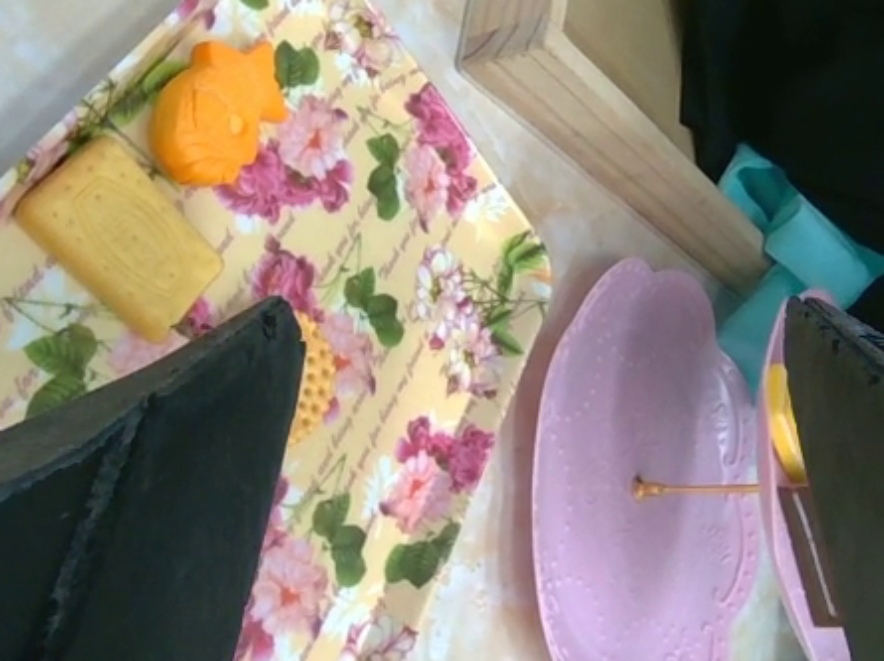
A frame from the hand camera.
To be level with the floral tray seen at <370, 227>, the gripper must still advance 13.3 cm.
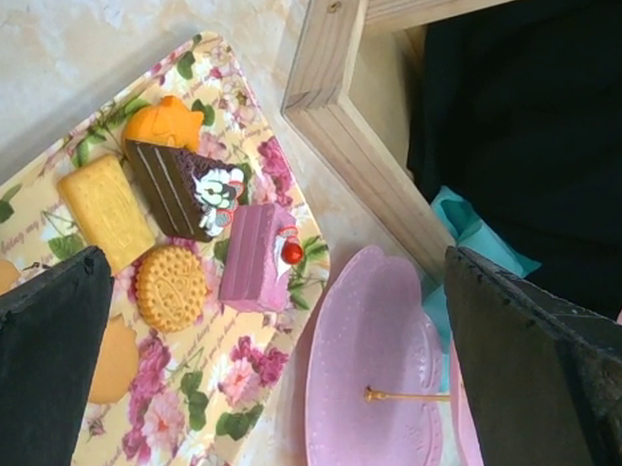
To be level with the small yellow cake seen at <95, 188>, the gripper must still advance 10.2 cm.
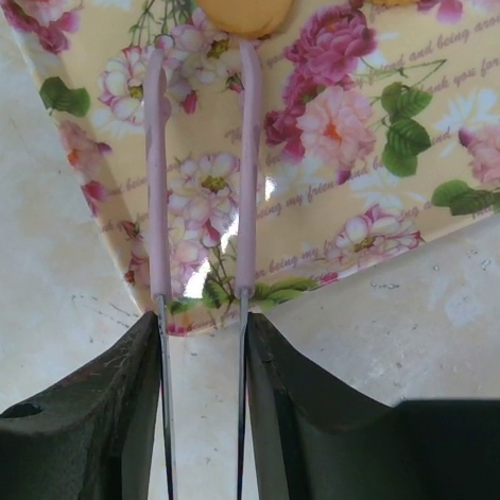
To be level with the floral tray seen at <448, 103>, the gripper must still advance 8.2 cm.
